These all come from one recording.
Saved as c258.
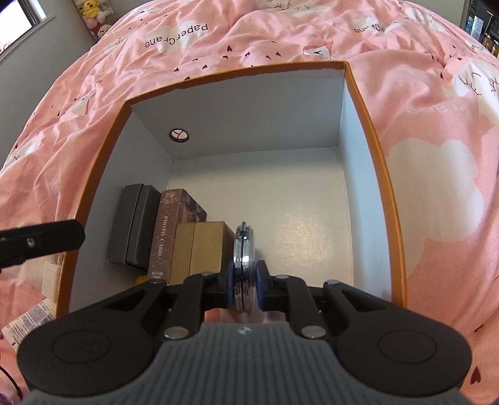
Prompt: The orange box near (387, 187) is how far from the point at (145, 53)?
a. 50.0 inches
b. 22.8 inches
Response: b

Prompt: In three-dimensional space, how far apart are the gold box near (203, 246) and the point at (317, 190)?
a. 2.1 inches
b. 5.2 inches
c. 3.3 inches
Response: b

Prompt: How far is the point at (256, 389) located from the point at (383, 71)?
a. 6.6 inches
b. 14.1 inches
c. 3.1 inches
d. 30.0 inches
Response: b

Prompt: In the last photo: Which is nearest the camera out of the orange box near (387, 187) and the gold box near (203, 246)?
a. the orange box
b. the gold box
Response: a

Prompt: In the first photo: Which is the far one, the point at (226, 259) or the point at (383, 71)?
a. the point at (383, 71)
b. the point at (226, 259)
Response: a

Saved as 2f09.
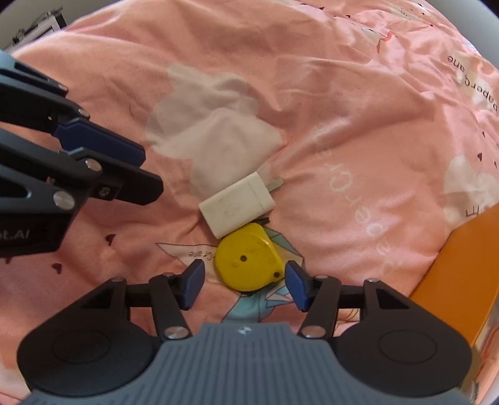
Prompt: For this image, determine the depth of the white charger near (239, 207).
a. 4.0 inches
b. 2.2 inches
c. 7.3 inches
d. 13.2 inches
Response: c

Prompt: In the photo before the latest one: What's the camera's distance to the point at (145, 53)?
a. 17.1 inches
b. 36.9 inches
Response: a

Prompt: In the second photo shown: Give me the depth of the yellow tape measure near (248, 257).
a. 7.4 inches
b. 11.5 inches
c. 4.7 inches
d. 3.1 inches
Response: a

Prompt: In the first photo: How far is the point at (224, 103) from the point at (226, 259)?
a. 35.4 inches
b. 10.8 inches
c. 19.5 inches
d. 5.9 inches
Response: d

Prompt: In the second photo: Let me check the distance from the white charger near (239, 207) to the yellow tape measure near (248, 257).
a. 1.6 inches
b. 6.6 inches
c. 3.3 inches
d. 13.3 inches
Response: a

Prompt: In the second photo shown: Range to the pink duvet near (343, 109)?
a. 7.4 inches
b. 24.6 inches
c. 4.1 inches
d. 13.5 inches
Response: a

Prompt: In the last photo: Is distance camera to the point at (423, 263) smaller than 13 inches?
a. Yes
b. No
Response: a

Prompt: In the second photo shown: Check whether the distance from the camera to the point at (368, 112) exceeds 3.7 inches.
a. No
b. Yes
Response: b

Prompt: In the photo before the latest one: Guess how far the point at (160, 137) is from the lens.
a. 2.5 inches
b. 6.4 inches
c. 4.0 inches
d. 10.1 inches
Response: d

